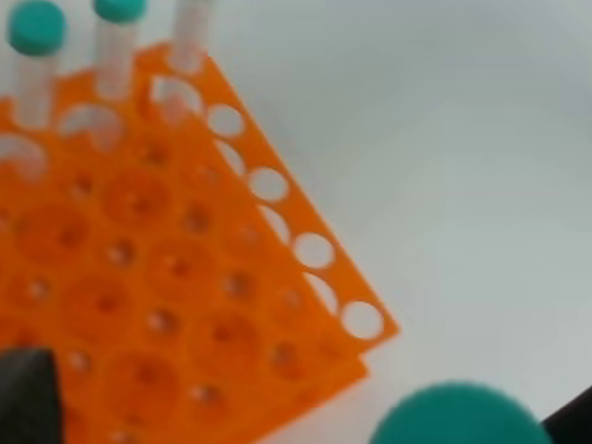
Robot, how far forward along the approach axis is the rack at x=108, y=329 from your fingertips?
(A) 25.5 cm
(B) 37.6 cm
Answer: A
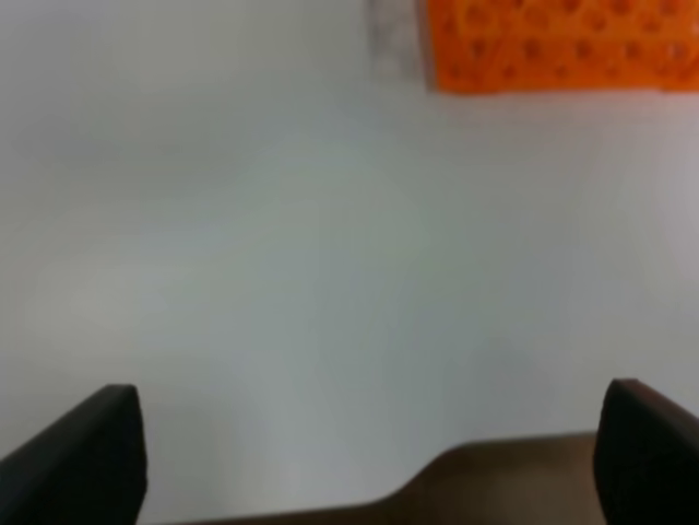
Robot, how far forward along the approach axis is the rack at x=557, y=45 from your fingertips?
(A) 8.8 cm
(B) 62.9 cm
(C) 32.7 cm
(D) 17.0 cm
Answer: C
